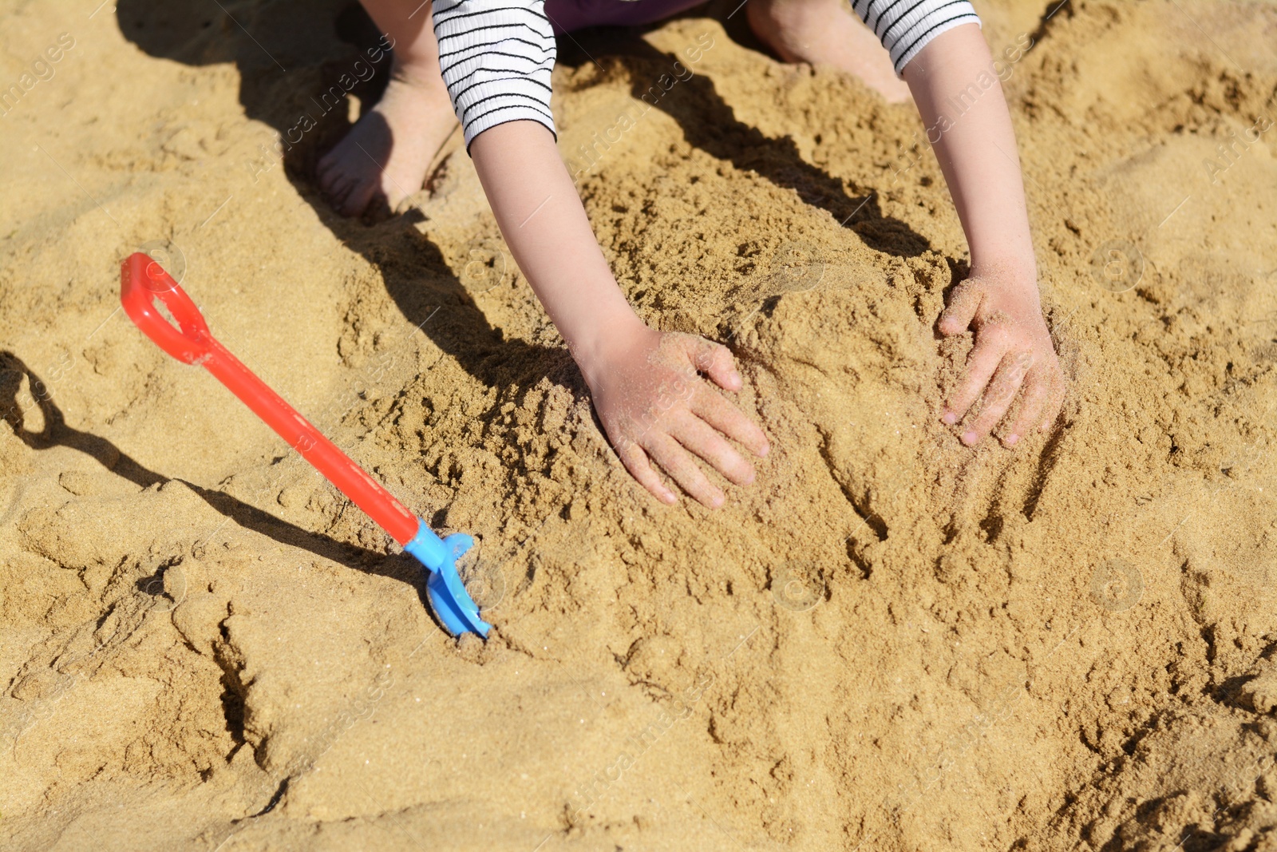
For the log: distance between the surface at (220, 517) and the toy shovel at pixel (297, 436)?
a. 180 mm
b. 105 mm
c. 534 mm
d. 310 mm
a
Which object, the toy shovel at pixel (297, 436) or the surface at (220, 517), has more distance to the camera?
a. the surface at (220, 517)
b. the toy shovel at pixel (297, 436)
a
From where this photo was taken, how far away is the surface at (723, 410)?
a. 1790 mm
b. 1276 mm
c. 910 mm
c
